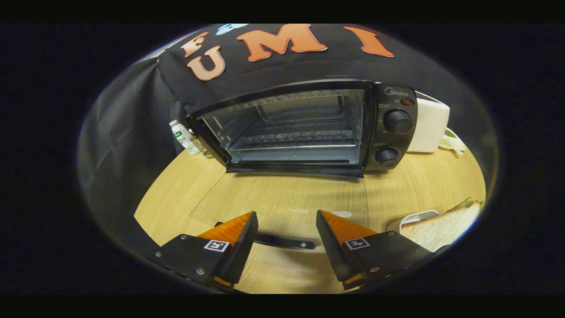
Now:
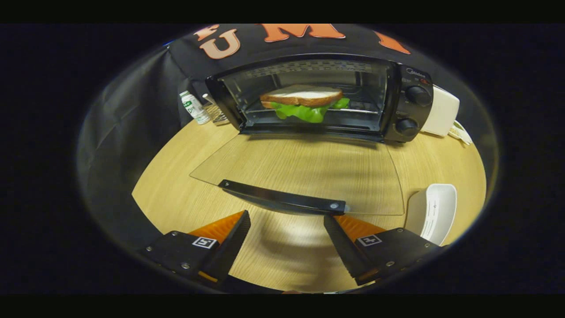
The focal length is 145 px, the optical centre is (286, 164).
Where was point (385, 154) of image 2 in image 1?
[366, 186]
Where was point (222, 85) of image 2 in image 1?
[203, 124]
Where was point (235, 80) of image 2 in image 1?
[216, 117]
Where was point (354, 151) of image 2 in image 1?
[334, 185]
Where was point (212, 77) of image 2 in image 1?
[191, 116]
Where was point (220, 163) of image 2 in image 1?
[211, 199]
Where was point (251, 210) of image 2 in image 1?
hidden
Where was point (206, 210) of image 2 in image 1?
hidden
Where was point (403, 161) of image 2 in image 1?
[386, 189]
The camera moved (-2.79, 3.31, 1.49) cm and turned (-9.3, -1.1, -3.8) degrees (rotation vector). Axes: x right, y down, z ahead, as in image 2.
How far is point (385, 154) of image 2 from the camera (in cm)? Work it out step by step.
Same point in image 1: (366, 186)
Lens distortion: too large to triangulate
Depth ≈ 19.8 cm
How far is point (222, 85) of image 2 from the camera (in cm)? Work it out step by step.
Same point in image 1: (203, 124)
Lens distortion: too large to triangulate
Depth ≈ 20.7 cm
